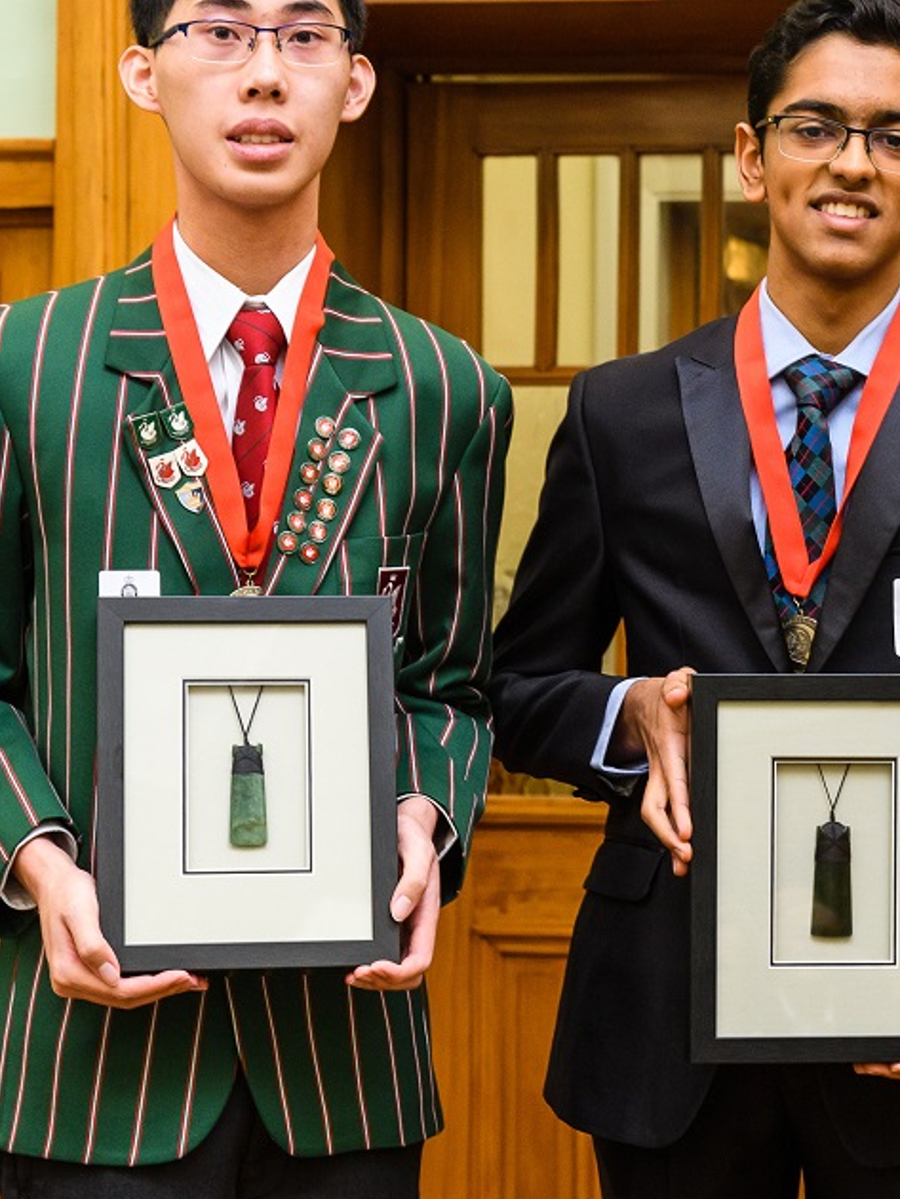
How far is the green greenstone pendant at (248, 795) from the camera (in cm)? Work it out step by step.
Opposite edges: (248, 742), (248, 848)
Real span ≈ 9.4 cm
Apparent span = 848 - 742 = 106 px
Focal length ≈ 1970 px
Depth = focal length × real span / apparent span = 1970 × 9.4 / 106 = 174.7 cm
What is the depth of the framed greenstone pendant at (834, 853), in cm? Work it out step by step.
Opposite edges: (823, 768), (822, 939)
Real span ≈ 16.1 cm
Apparent span = √((823 - 822)² + (939 - 768)²) = 171 px
Depth = focal length × real span / apparent span = 1970 × 16.1 / 171 = 185.5 cm
